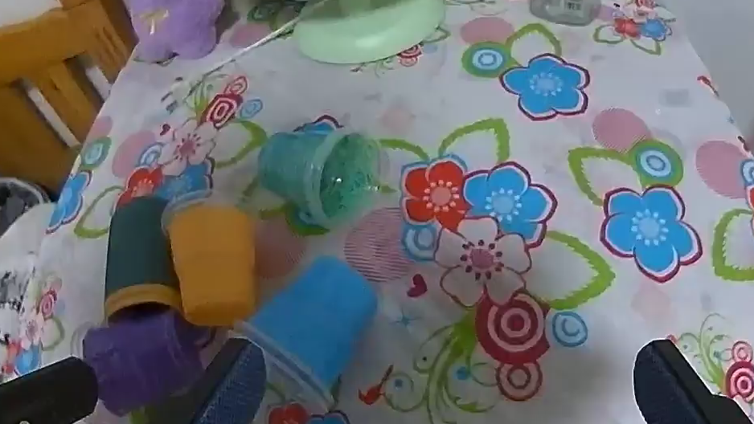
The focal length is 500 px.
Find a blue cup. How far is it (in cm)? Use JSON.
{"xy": [312, 324], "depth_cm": 27.5}
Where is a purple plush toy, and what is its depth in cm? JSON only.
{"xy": [173, 2], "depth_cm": 48.1}
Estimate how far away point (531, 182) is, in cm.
39.0
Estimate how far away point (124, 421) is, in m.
0.295
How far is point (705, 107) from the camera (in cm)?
42.7
